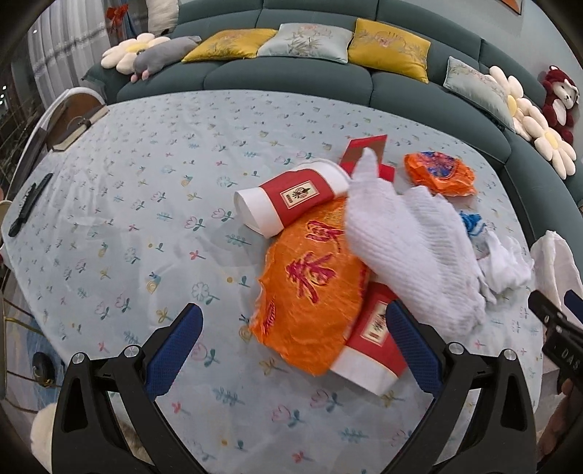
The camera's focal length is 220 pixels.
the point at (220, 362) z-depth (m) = 0.143
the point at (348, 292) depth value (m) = 0.134
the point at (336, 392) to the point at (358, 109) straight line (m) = 0.464
